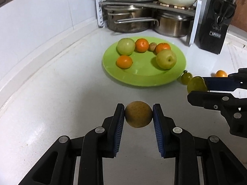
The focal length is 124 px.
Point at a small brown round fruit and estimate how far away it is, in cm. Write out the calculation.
Location: (138, 113)
Endpoints: (138, 100), (138, 128)
Span in pixels = 128 - 100 = 28 px
Physical span ≈ 2.7 cm
Distance = focal length * physical span / span in pixels = 124 * 2.7 / 28 = 12.0 cm
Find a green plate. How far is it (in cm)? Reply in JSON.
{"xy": [139, 78], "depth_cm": 27.4}
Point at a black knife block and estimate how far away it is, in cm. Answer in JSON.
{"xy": [216, 27], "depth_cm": 33.7}
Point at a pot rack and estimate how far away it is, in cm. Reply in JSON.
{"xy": [147, 6], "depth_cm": 36.9}
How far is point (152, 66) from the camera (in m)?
0.32
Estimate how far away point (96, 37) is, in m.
0.46
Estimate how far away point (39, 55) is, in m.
0.30
